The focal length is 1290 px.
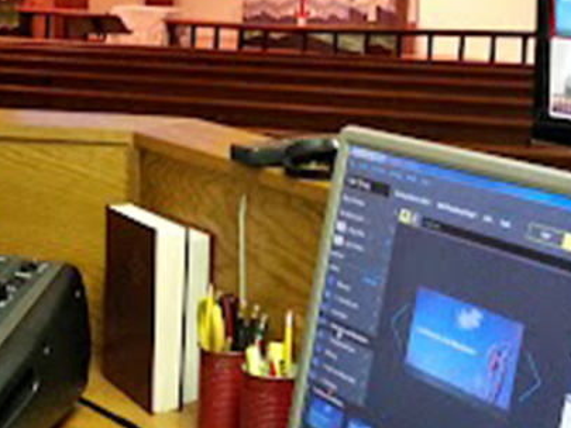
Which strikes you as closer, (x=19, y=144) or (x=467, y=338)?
(x=467, y=338)

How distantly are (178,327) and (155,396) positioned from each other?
88 millimetres

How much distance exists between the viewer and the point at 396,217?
116 centimetres

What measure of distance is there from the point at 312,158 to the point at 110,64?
4.54 meters

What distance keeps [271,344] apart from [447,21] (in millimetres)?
8763

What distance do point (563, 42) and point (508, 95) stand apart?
13.0ft

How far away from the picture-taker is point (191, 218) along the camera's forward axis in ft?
5.76

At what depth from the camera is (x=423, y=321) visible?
1.13 m

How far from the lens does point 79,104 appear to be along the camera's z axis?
16.4 feet

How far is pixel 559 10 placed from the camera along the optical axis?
169 centimetres

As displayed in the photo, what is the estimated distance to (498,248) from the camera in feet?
3.45

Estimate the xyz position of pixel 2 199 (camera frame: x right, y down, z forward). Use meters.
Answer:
(-0.41, -0.02, 1.85)

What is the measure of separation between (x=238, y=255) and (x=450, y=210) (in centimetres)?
62

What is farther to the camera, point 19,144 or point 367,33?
point 367,33

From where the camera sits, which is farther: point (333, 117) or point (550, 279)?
point (333, 117)

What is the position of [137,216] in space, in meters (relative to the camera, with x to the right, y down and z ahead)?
(-0.19, 0.00, 1.64)

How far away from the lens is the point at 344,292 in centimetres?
122

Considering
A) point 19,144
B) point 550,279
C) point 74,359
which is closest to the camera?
point 550,279

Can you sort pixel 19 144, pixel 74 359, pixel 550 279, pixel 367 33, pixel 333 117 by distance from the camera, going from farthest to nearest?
pixel 367 33
pixel 333 117
pixel 19 144
pixel 74 359
pixel 550 279

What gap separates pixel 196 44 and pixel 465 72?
14.2 feet

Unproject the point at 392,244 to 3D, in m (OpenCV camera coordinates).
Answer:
(0.10, 0.03, 1.17)

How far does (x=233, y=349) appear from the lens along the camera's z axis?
151 cm

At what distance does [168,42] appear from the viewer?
10559 millimetres
